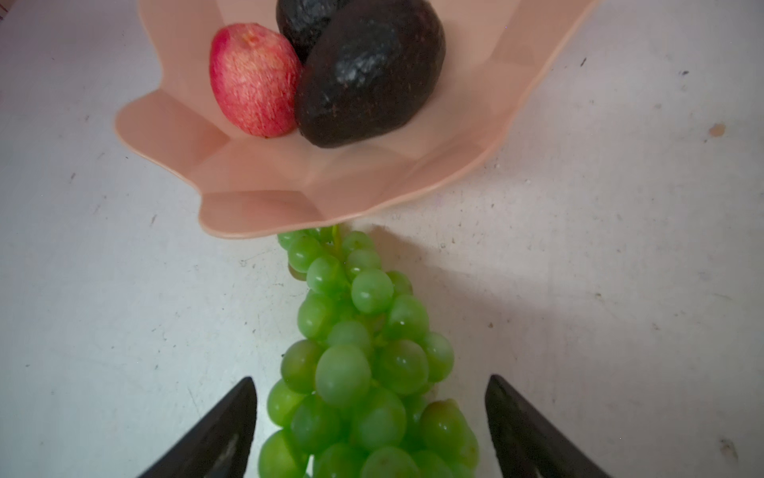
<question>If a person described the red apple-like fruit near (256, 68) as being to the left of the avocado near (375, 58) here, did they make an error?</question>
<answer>No</answer>
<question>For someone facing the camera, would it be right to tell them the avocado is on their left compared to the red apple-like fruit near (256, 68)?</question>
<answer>Yes</answer>
